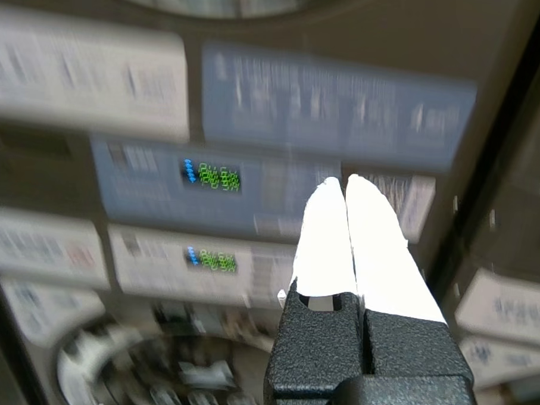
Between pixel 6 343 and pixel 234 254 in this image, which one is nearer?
pixel 234 254

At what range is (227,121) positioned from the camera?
42.0 centimetres

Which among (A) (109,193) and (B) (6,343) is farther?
(B) (6,343)

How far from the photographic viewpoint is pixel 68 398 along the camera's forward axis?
78.2 cm

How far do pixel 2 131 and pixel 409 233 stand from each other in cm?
49.4

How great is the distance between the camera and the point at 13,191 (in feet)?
1.683

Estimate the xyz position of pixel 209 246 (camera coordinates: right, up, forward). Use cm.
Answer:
(-7.8, -5.9, 52.4)

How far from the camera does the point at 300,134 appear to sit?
0.422 meters

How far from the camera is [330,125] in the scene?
0.414 meters

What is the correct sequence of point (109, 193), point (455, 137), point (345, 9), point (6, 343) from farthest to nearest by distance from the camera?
point (6, 343), point (109, 193), point (455, 137), point (345, 9)

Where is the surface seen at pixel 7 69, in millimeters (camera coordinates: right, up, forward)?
(-262, 134, 419)

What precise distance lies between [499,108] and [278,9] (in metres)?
0.264

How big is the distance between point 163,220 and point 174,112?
0.488 ft

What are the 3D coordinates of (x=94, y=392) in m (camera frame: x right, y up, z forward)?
(-0.329, -0.359, 0.764)

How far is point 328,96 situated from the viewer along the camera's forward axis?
1.301ft

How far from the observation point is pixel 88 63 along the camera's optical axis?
0.403 meters

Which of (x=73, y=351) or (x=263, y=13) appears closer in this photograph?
(x=263, y=13)

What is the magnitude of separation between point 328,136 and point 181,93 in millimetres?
160

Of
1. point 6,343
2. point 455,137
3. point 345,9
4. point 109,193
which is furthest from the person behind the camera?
point 6,343

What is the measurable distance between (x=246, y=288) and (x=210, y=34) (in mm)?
340

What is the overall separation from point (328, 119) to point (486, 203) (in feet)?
0.814

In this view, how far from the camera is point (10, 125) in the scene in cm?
45.7

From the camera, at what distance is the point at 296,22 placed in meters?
0.362
